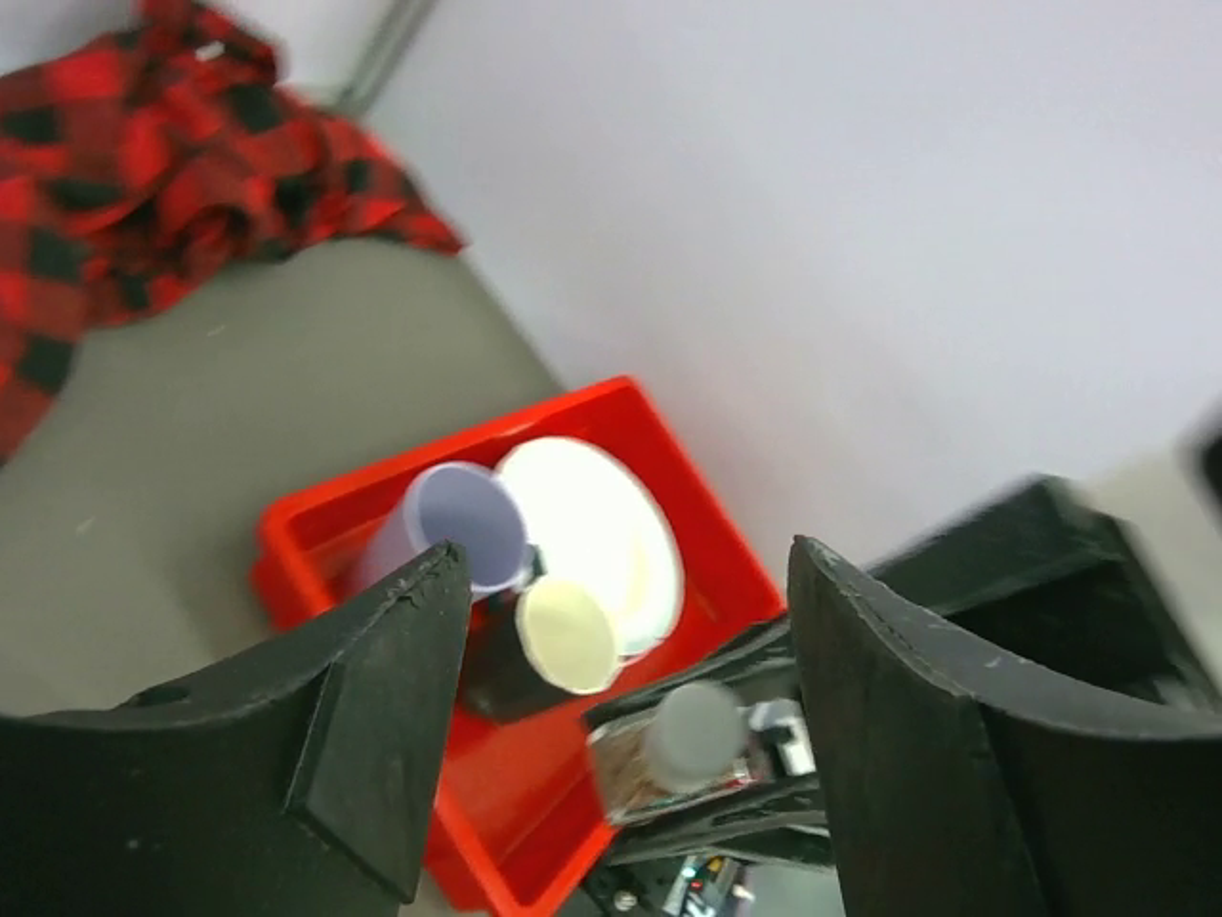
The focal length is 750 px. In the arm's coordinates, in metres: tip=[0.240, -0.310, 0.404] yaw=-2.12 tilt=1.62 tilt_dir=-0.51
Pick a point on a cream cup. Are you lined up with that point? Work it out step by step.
Cream cup: pixel (568, 635)
Spot straight below the gripper: (130, 908)
Error right in the picture ≈ 0.187 m
Error up in the picture ≈ 0.183 m
Picture right, in the arm's axes = (cos(yaw), sin(yaw)) = (cos(-2.12), sin(-2.12)) = (-0.522, -0.853)
Picture up, in the arm's axes = (-sin(yaw), cos(yaw)) = (0.853, -0.522)
Move = error right × picture right + error up × picture up = 0.187 × (-0.522, -0.853) + 0.183 × (0.853, -0.522) = (0.058, -0.255) m
Goal = tip + move = (0.240, -0.310) + (0.058, -0.255) = (0.298, -0.565) m
Length of the move = √(0.058² + (-0.255)²) = 0.262 m
Lined up (within 0.02 m)? 0.262 ≥ 0.02, so no
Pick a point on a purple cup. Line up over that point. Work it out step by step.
Purple cup: pixel (449, 526)
Spot straight below the gripper: (130, 908)
Error right in the picture ≈ 0.085 m
Error up in the picture ≈ 0.229 m
Picture right, in the arm's axes = (cos(yaw), sin(yaw)) = (cos(-2.12), sin(-2.12)) = (-0.522, -0.853)
Picture up, in the arm's axes = (-sin(yaw), cos(yaw)) = (0.853, -0.522)
Move = error right × picture right + error up × picture up = 0.085 × (-0.522, -0.853) + 0.229 × (0.853, -0.522) = (0.151, -0.192) m
Goal = tip + move = (0.240, -0.310) + (0.151, -0.192) = (0.391, -0.502) m
Length of the move = √(0.151² + (-0.192)²) = 0.244 m
Lined up before the move (within 0.02 m)? 0.244 ≥ 0.02, so no
